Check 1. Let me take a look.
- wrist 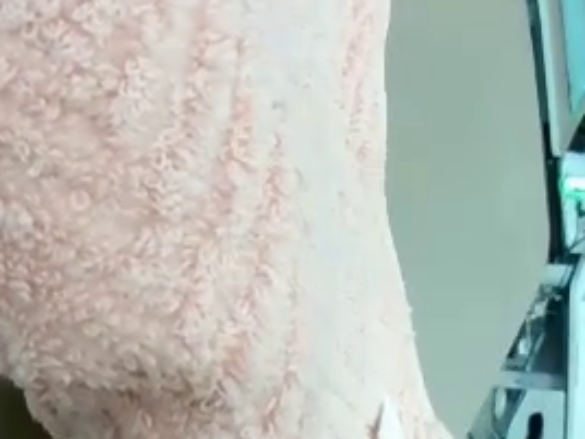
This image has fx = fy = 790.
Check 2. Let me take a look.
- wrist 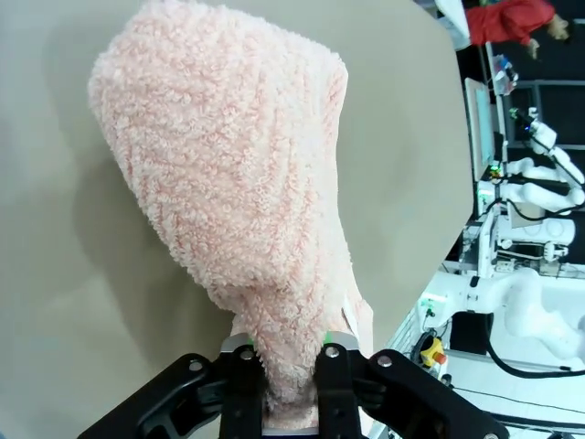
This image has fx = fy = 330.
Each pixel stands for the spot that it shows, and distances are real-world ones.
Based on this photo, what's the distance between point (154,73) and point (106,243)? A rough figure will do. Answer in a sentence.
The direct distance between point (154,73) and point (106,243) works out to 13 centimeters.
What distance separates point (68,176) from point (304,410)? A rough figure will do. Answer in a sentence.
Point (304,410) lies at a distance from point (68,176) of about 17 centimeters.
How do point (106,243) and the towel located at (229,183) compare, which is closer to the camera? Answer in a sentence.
Point (106,243) and the towel located at (229,183) differ in depth, and the closer of them is the towel located at (229,183).
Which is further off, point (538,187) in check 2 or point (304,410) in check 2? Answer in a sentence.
Out of point (538,187) in check 2 and point (304,410) in check 2, the one further from the camera is point (538,187) in check 2.
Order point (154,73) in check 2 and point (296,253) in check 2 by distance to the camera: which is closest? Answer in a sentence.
Depth-wise, of point (154,73) in check 2 and point (296,253) in check 2, the nearer is point (154,73) in check 2.
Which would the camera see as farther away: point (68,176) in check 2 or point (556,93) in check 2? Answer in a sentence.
Between point (68,176) in check 2 and point (556,93) in check 2, the one lying at greater depth is point (556,93) in check 2.
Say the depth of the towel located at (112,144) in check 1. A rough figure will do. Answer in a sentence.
From the lens, the towel located at (112,144) in check 1 is about 10 centimeters away.
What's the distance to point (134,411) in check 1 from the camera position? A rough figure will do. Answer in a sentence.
The camera is separated from point (134,411) in check 1 by 11 centimeters.
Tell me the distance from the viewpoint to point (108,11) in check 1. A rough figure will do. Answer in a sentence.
Point (108,11) in check 1 lies at roughly 10 centimeters from the camera.
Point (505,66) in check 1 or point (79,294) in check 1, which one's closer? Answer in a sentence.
Between point (505,66) in check 1 and point (79,294) in check 1, the nearer to the camera turns out to be point (79,294) in check 1.
